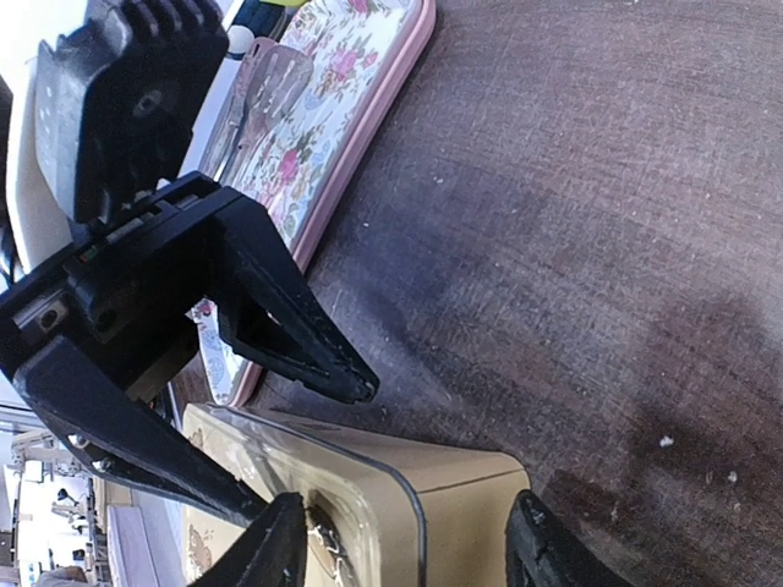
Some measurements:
<question>Next target the floral pink-rimmed tray near (362, 45): what gripper-frame move gets the fingertips there?</question>
<answer>Left 2.5 cm / up 13.8 cm / forward 21.7 cm</answer>
